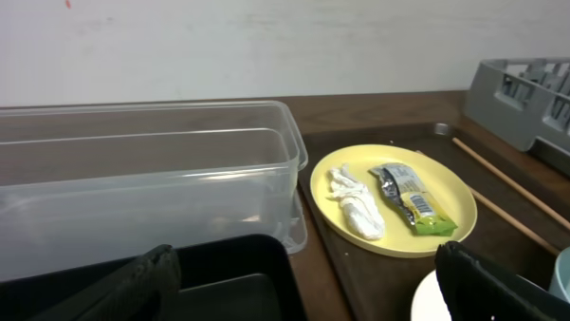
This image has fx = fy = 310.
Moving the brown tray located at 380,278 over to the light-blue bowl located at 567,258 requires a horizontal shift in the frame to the right.
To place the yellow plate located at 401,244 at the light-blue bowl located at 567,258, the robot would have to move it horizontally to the right in the image.
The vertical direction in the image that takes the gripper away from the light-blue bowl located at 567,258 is up.
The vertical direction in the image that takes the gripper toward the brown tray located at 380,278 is down.
